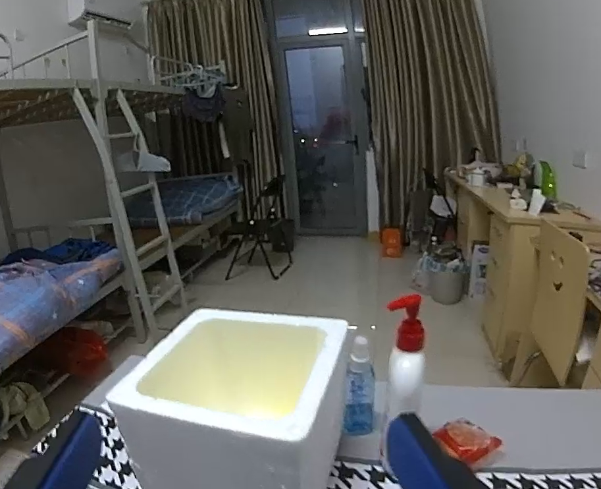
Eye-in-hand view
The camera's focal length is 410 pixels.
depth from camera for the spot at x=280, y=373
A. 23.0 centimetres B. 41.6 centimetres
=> B. 41.6 centimetres
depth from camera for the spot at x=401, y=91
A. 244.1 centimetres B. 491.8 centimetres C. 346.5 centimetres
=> C. 346.5 centimetres
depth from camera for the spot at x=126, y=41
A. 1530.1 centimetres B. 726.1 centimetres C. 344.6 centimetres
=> C. 344.6 centimetres
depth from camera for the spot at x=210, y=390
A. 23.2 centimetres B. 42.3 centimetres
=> B. 42.3 centimetres
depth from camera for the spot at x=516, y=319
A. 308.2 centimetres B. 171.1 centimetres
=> B. 171.1 centimetres
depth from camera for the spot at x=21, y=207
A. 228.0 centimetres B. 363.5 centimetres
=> A. 228.0 centimetres
